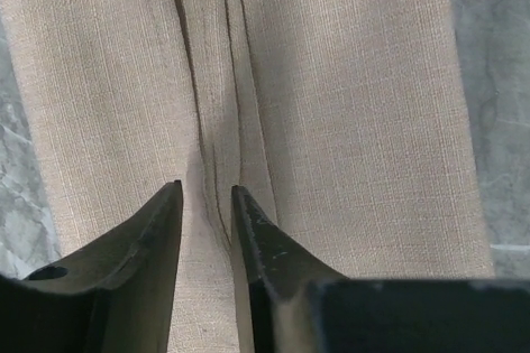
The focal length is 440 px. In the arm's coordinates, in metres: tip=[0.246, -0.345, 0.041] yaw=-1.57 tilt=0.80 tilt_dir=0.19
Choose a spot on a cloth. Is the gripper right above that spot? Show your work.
Cloth: at (213, 49)
Where the gripper would land: (216, 185)
Gap right in the image ≈ -0.002 m
Gap up in the image ≈ 0.050 m
Image right, in the arm's axes = (cos(yaw), sin(yaw)) = (cos(-1.57), sin(-1.57)) = (0.001, -1.000)
Image up, in the arm's axes = (-sin(yaw), cos(yaw)) = (1.000, 0.001)
Move = gap right × image right + gap up × image up = -0.002 × (0.001, -1.000) + 0.050 × (1.000, 0.001) = (0.050, 0.002) m
Target = tip + move = (0.246, -0.345) + (0.050, 0.002) = (0.296, -0.343) m
Distance to move = √(0.050² + 0.002²) = 0.050 m
Lined up (within 0.02 m)? 0.050 ≥ 0.02, so no
